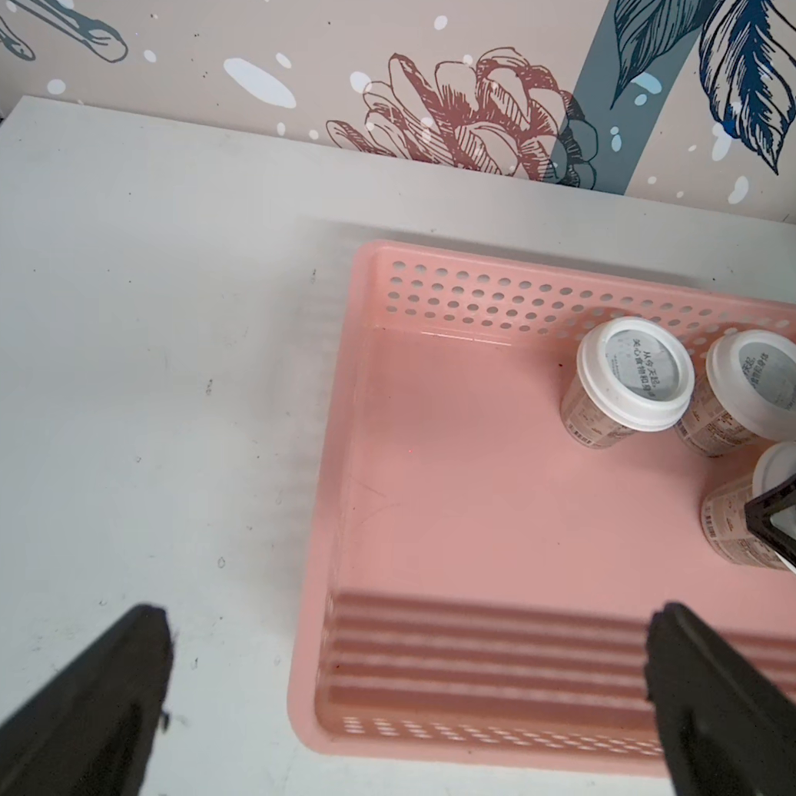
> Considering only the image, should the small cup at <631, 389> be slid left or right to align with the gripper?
left
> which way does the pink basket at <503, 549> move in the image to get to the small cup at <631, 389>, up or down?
up
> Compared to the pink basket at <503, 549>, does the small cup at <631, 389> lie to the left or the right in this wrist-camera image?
right
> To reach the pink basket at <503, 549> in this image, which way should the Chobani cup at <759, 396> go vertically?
down
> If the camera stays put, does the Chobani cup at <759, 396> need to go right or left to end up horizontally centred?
left
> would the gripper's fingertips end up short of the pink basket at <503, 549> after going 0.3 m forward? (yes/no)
no
